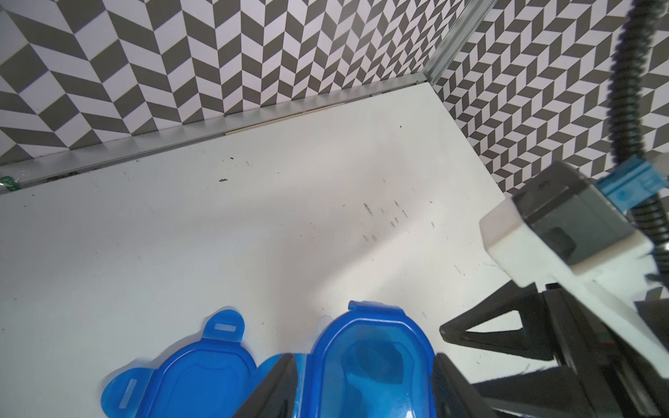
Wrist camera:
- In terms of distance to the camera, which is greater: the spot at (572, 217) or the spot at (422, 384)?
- the spot at (422, 384)
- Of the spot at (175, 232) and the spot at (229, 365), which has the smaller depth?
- the spot at (229, 365)
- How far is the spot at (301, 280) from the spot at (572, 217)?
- 0.246 metres
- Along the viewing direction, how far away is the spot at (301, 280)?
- 0.281 metres
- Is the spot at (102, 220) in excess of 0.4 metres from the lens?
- no
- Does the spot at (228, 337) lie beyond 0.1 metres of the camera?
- yes
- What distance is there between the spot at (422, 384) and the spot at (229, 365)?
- 0.180 metres
